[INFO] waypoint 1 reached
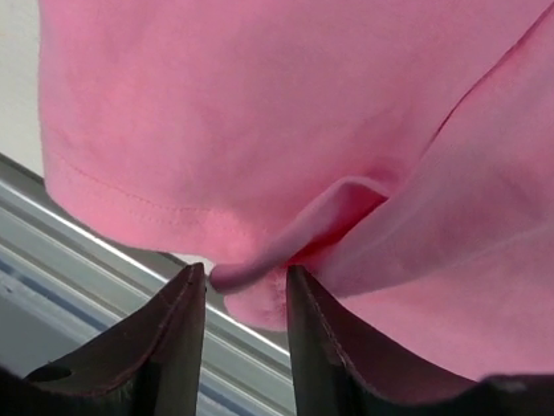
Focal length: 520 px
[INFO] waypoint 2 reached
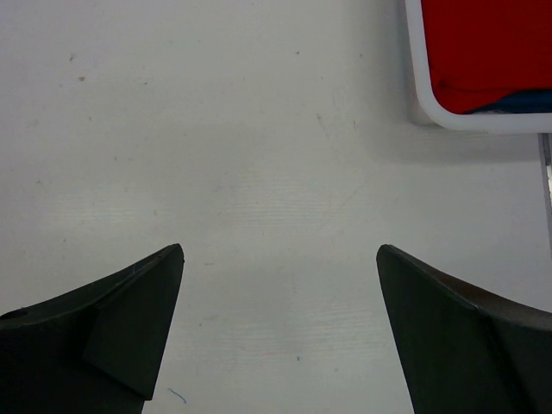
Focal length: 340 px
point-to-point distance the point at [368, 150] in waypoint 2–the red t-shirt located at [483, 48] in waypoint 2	16.1 cm
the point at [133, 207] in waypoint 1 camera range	17.4 cm
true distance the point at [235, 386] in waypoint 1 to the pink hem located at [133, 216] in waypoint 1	10.8 cm
